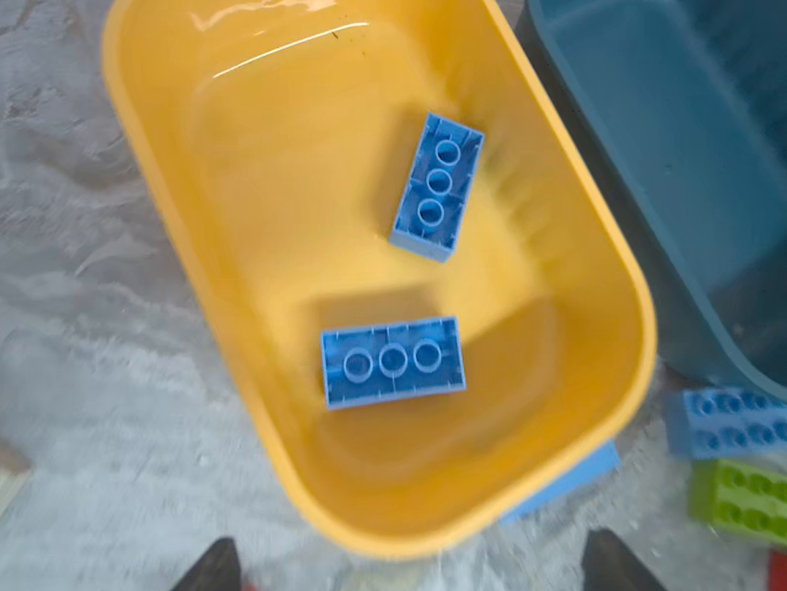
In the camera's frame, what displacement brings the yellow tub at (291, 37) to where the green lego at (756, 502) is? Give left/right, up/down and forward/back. right by 0.241 m, down by 0.228 m, back by 0.018 m
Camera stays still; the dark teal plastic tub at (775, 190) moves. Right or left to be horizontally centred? left
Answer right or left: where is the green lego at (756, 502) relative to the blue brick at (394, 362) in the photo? right
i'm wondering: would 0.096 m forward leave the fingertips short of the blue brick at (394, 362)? yes
